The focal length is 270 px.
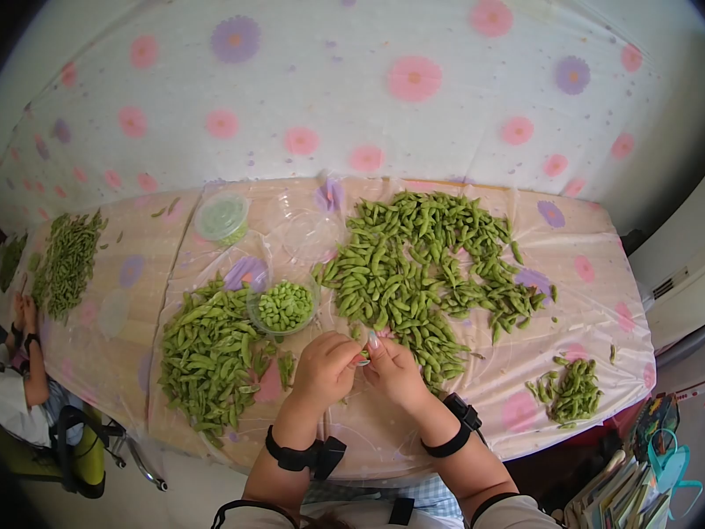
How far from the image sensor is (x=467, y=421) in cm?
30.0

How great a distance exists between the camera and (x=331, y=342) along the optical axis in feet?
1.001

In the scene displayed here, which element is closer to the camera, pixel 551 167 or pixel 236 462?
pixel 236 462

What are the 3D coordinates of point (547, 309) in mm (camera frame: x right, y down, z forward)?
(390, 91, 435)

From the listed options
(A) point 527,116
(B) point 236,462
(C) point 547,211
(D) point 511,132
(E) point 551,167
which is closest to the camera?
(B) point 236,462

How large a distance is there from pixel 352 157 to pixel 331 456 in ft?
1.824

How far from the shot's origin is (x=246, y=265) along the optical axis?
499mm

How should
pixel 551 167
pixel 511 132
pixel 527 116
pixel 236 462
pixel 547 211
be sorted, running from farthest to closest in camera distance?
pixel 547 211 > pixel 551 167 > pixel 511 132 > pixel 527 116 > pixel 236 462

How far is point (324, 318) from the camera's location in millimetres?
440

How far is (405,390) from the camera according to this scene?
284 mm

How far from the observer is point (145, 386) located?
377 millimetres

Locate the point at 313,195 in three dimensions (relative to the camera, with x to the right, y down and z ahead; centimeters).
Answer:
(-8.6, -14.9, 56.8)

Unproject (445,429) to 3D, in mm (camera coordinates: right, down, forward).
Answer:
(112, 207, 279)

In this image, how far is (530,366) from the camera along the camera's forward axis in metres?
0.385

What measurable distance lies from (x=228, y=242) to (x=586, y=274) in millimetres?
812

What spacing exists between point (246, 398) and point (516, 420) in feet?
1.484

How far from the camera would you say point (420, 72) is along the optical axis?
37.0 cm

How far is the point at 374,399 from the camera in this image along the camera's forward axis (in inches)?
15.01

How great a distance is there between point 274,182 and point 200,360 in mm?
430

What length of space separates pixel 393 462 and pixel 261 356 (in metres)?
0.269

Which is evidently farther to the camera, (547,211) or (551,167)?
(547,211)

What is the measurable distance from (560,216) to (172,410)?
983mm

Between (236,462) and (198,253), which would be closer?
(236,462)
